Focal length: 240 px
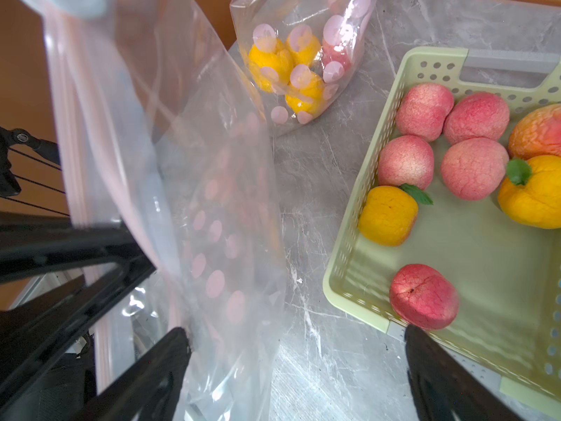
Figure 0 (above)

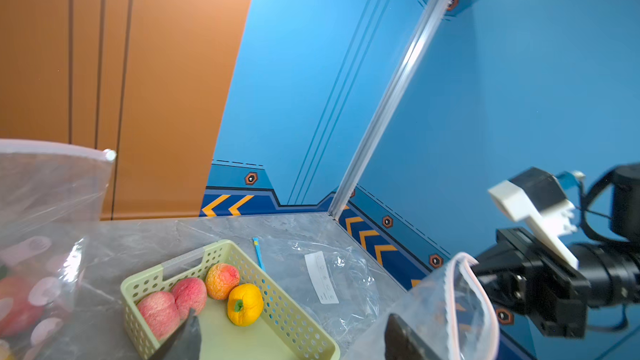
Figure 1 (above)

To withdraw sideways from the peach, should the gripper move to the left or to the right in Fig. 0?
Left
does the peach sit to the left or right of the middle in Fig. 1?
Left
